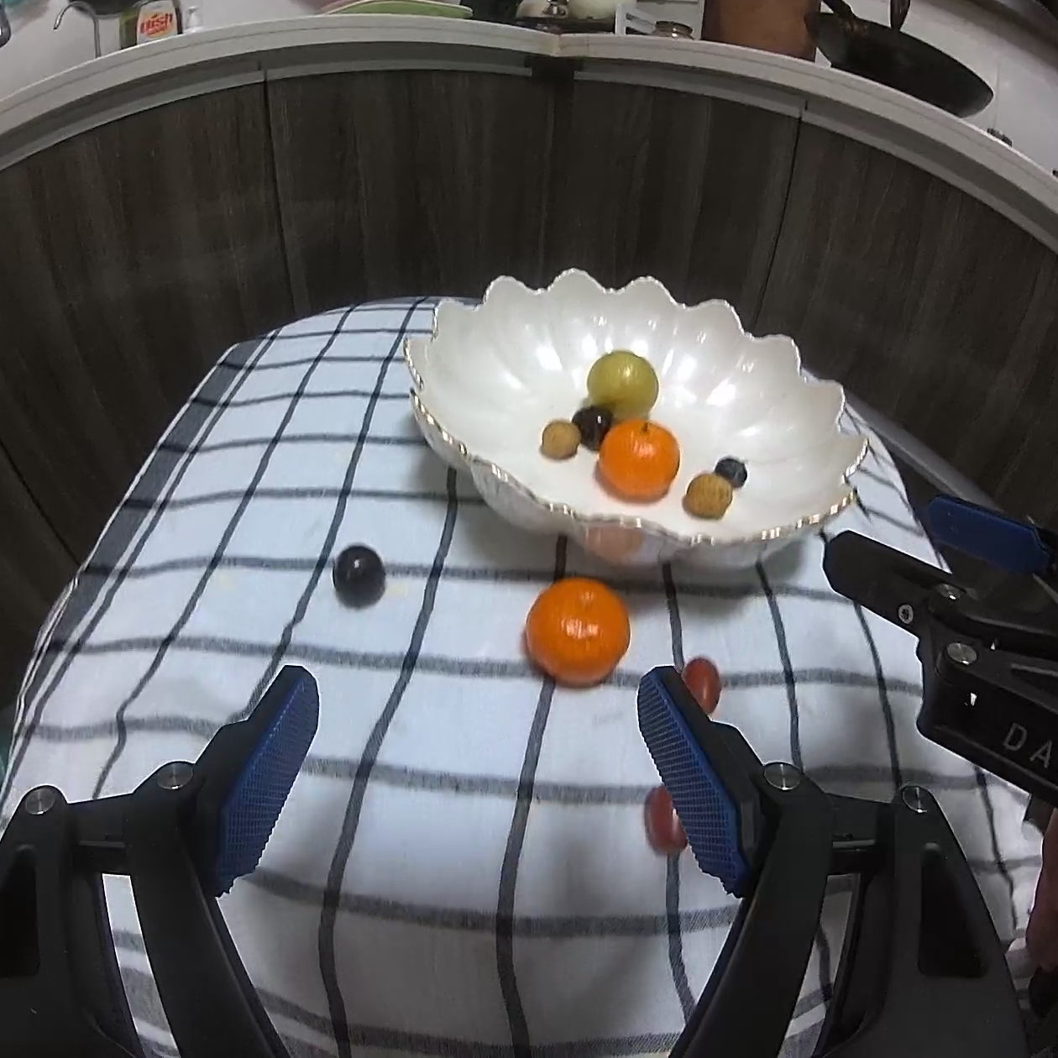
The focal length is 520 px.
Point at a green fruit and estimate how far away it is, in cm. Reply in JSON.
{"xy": [620, 380], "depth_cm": 30.4}
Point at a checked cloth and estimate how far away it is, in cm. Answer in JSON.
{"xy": [400, 807], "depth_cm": 17.5}
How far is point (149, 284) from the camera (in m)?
0.417
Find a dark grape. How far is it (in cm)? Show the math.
Position in the image: (358, 573)
Opposite edges: (352, 544), (365, 607)
Span in pixels = √((365 − 352)² + (607 − 544)²) = 64 px
True span ≈ 3.0 cm
Distance = focal length × true span ÷ span in pixels = 520 × 3.0 ÷ 64 = 24.4 cm
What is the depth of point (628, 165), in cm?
55.3
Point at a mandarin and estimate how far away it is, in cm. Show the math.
Position in the image: (578, 631)
Opposite edges: (548, 676), (606, 587)
Span in pixels = √((606 − 548)² + (676 − 587)²) = 106 px
True span ≈ 4.4 cm
Distance = focal length × true span ÷ span in pixels = 520 × 4.4 ÷ 106 = 21.6 cm
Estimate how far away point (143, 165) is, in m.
0.328
